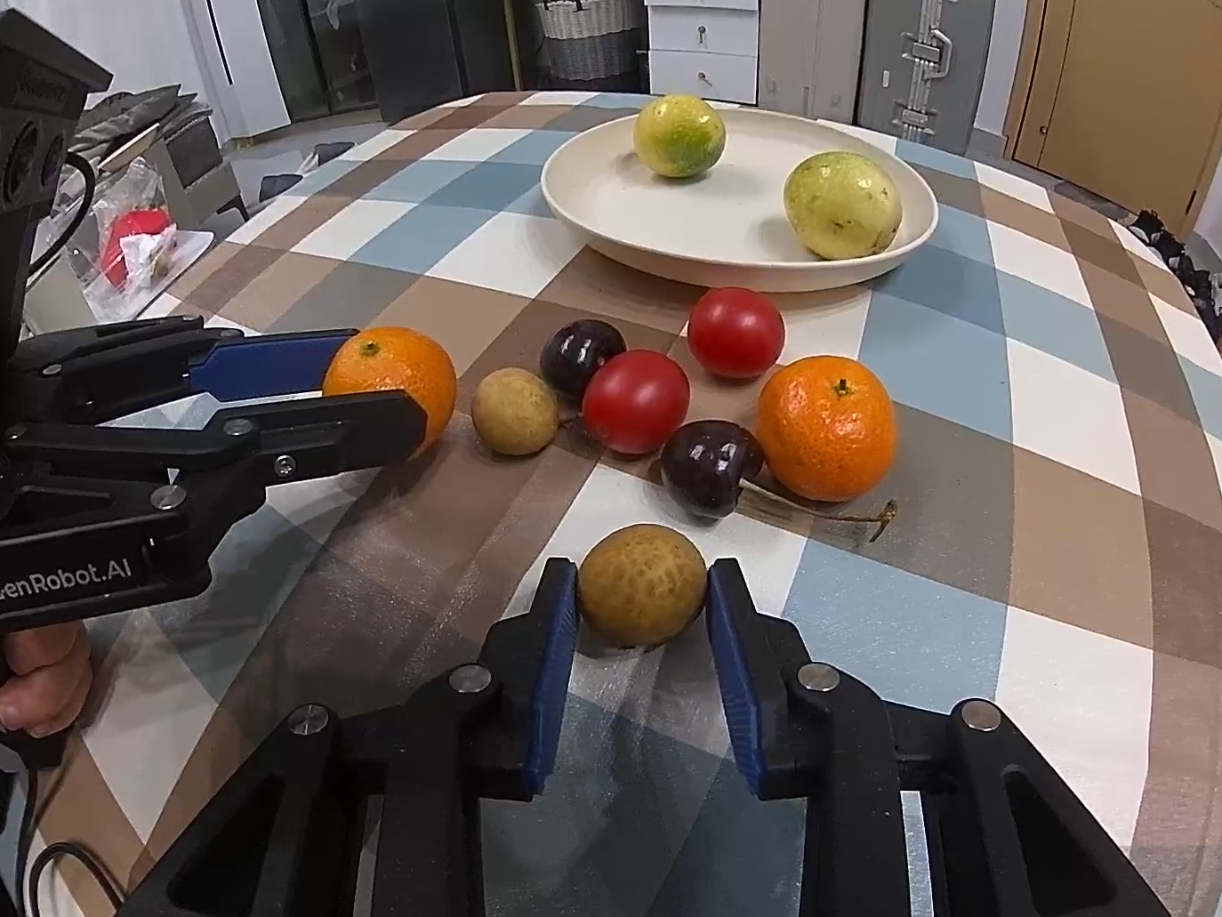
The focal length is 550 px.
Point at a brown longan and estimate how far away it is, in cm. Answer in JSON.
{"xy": [644, 584], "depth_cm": 10.8}
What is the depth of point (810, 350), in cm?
19.3
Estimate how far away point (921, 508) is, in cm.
14.8
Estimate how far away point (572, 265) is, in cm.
23.4
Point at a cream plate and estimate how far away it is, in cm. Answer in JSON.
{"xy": [615, 220], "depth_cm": 25.4}
